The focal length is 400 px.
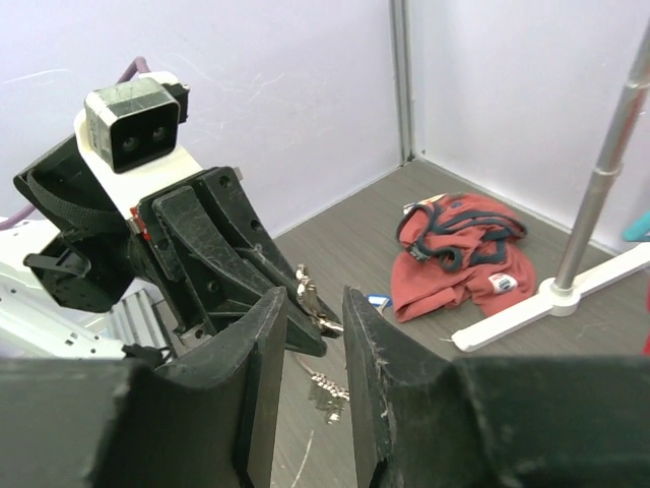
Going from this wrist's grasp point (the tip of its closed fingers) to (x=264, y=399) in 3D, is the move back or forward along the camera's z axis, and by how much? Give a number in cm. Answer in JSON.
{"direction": "back", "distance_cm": 5.9}

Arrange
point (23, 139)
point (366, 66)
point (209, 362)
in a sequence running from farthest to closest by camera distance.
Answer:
point (366, 66)
point (23, 139)
point (209, 362)

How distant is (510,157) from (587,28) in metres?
0.260

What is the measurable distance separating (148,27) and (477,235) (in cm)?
63.5

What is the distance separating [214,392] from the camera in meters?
0.050

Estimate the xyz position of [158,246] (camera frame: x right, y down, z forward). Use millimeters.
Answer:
(-91, -1, 225)

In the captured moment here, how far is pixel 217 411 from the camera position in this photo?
5.2cm

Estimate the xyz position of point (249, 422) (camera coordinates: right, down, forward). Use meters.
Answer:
(-0.013, 0.031, 0.072)

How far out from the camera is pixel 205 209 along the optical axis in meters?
0.240

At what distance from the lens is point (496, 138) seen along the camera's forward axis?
2.621 feet

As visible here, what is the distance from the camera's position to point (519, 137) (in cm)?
75.1

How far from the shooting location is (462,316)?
64.5 cm

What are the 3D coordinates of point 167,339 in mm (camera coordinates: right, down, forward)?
(-283, 168, 737)

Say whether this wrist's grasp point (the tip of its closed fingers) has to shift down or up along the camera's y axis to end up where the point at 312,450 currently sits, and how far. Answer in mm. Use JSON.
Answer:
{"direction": "down", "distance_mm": 258}

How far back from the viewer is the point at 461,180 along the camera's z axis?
914mm

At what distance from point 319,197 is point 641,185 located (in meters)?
0.622

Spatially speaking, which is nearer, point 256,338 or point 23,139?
point 256,338

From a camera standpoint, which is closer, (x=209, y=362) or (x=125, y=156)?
(x=209, y=362)

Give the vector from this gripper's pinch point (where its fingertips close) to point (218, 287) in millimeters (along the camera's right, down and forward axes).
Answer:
(-59, 6, 94)

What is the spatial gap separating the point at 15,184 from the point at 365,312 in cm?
28.4

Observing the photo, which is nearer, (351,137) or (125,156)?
(125,156)

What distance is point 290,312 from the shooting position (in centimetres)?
21.3

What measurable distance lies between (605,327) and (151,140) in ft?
2.146

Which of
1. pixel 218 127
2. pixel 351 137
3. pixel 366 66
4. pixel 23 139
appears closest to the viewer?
pixel 23 139

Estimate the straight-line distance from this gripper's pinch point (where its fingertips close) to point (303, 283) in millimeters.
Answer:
63

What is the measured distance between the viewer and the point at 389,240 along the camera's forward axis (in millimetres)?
811

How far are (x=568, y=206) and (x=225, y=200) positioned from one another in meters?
0.722
